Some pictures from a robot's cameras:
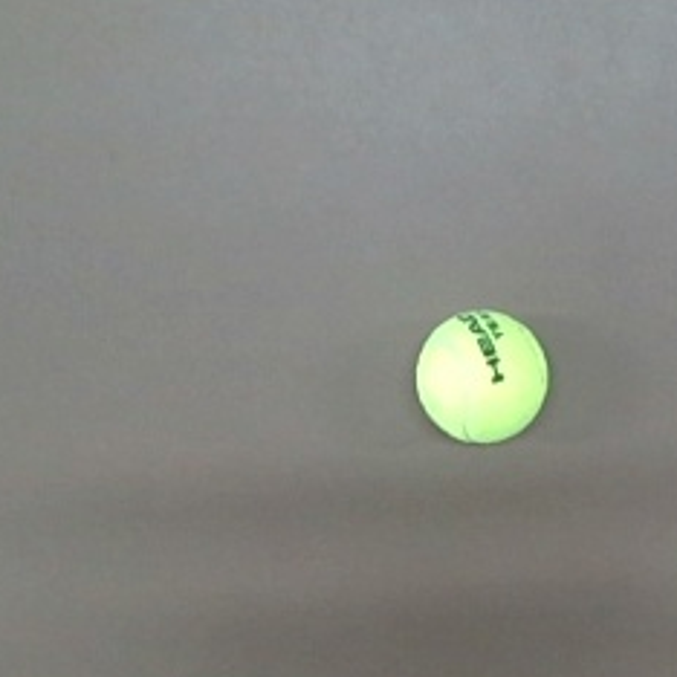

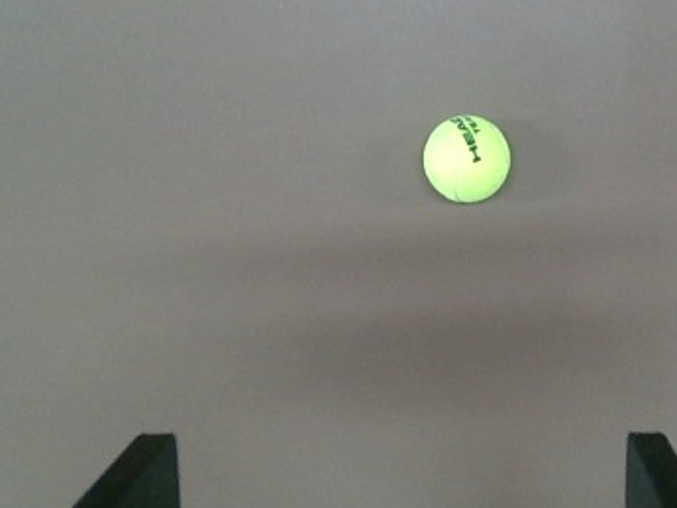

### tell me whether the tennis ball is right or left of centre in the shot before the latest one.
right

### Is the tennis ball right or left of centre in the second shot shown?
right

